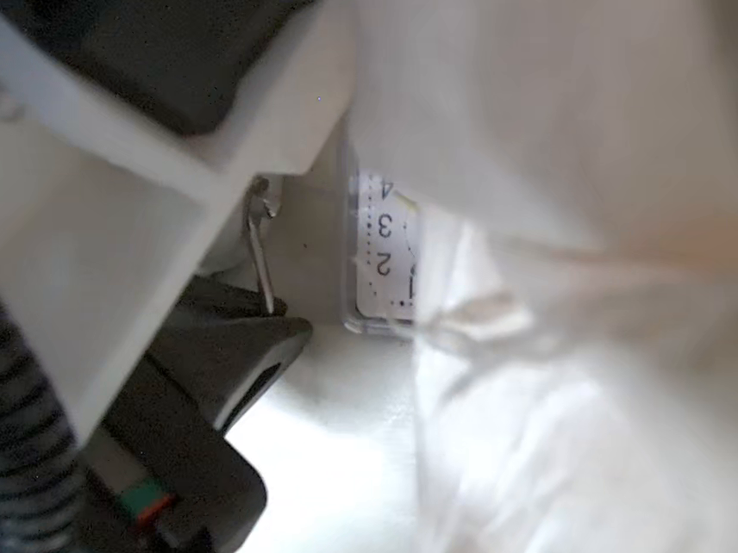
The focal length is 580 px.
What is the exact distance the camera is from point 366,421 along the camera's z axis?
0.642 ft

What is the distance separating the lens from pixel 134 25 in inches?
3.37

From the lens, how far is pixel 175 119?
0.301 feet

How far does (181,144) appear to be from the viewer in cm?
9.3

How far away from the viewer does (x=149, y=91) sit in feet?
0.291

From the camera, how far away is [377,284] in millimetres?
198

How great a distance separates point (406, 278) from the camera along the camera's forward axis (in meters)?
0.195

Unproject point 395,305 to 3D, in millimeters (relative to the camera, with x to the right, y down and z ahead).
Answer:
(10, 10, 195)

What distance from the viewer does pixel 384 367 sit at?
19.5 cm

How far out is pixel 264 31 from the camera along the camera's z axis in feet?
0.314
